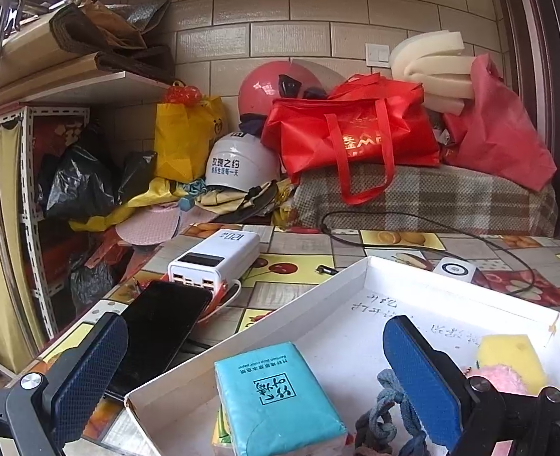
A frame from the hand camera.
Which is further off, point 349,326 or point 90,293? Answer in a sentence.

In terms of distance to the camera, between point 349,326 and point 90,293 the larger belongs to point 90,293.

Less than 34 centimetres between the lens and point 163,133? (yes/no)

No

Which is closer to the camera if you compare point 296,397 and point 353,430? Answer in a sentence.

From the camera's viewpoint, the closer of point 296,397 and point 353,430 is point 296,397.

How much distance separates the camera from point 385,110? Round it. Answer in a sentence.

From the viewpoint of this photo, point 385,110 is 61 centimetres away.

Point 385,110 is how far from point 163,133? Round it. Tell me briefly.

The distance from point 163,133 to point 385,110 is 55 centimetres.

